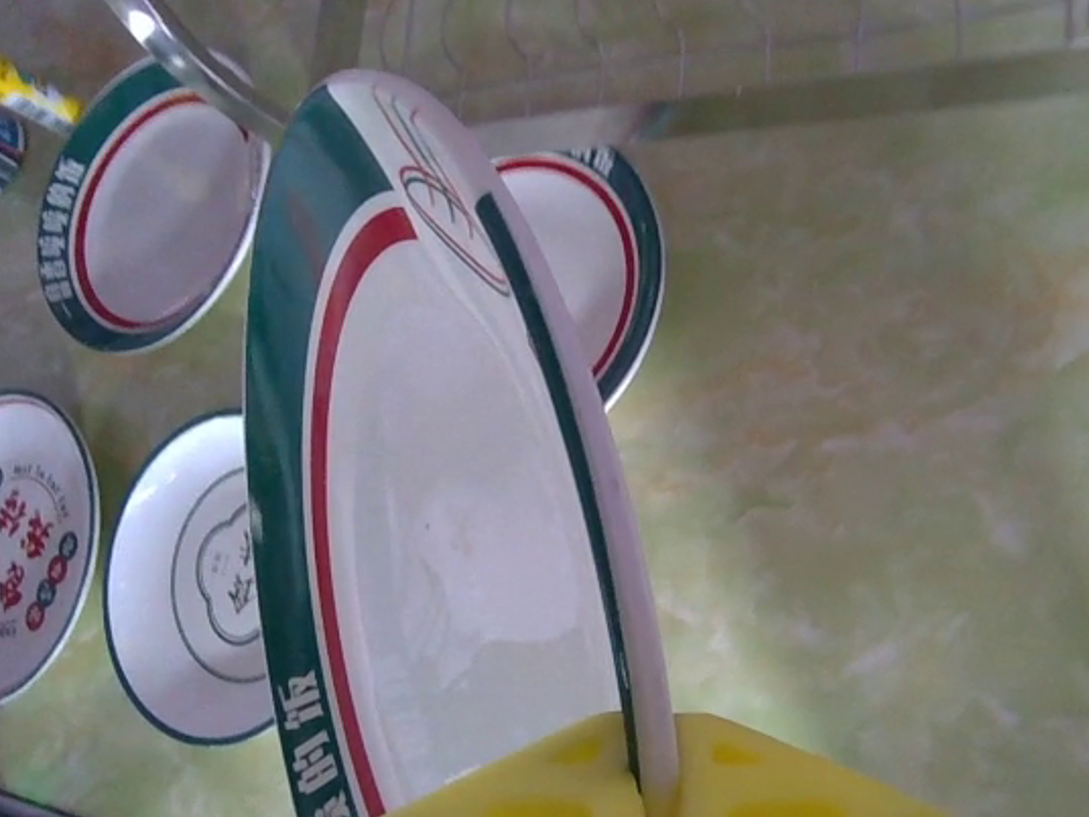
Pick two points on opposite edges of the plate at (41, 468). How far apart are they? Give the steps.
True span ≈ 16.8 cm
Edges: (44, 401), (44, 671)
Span in the image = 671 - 401 = 270 px
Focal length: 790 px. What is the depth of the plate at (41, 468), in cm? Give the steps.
Depth = focal length * true span / span in the image = 790 * 16.8 / 270 = 49.2 cm
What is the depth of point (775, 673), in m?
0.331
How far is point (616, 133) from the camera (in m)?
0.339
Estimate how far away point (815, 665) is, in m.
0.325
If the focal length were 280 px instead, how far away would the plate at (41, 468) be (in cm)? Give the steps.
Depth = focal length * true span / span in the image = 280 * 16.8 / 270 = 17.4 cm
